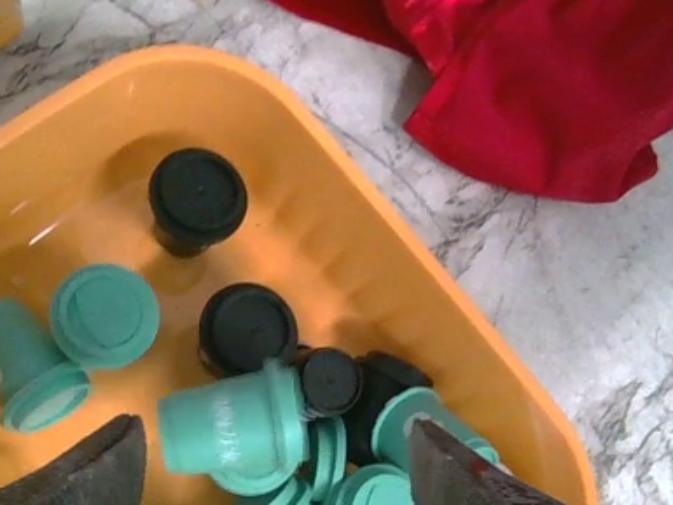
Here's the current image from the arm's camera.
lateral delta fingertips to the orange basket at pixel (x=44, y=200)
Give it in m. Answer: Left by 0.083 m
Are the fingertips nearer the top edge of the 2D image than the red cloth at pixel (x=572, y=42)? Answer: Nope
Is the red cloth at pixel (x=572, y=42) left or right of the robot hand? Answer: Right
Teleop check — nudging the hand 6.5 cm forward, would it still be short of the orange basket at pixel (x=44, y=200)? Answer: Yep
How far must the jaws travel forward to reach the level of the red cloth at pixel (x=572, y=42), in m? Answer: 0.251 m
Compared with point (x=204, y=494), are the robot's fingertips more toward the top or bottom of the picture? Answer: Top
